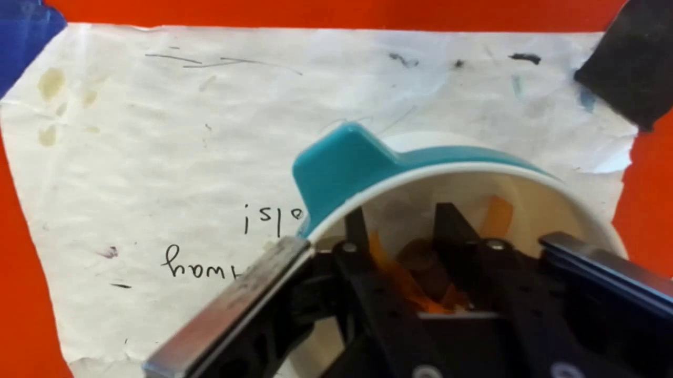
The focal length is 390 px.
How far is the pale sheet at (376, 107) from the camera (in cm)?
17.5
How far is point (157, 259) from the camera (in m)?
0.19
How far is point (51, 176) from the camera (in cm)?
17.4
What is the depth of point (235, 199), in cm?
18.2
